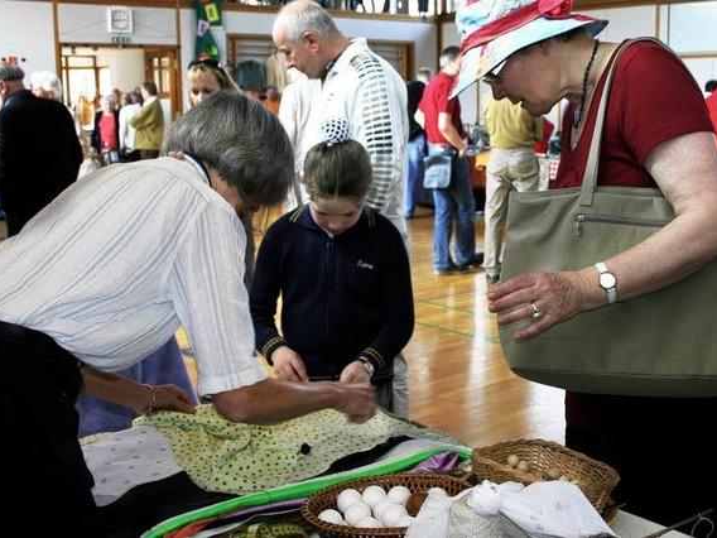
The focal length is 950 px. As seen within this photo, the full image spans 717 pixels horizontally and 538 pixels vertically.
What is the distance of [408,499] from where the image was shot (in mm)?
1590

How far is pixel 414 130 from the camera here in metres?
9.84

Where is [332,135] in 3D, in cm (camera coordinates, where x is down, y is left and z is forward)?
(-36, 7, 257)

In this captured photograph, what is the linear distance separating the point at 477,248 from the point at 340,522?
7190 mm

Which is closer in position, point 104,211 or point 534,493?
point 534,493

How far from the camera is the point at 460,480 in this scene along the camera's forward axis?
5.30 feet

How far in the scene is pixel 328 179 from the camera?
2.50 meters

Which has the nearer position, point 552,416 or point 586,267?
point 586,267

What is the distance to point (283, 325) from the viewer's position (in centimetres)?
269

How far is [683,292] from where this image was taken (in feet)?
5.17

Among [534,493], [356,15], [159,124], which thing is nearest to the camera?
[534,493]

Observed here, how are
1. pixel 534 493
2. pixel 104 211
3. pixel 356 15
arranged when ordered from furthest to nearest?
pixel 356 15 > pixel 104 211 > pixel 534 493

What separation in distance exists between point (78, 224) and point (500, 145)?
5563 mm

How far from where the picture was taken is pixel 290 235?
2.65 metres

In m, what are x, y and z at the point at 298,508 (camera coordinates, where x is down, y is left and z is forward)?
(0.42, 0.10, 1.65)

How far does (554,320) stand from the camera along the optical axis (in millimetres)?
1549

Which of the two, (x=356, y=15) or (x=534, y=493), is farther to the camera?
(x=356, y=15)

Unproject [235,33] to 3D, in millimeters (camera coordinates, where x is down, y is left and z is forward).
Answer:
(-3536, 1848, 14250)

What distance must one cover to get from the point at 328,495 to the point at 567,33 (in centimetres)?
91

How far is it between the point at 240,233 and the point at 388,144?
1.52 meters

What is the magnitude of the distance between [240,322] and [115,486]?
0.50m

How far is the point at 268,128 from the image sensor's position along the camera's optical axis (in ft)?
5.38

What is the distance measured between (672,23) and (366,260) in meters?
11.8
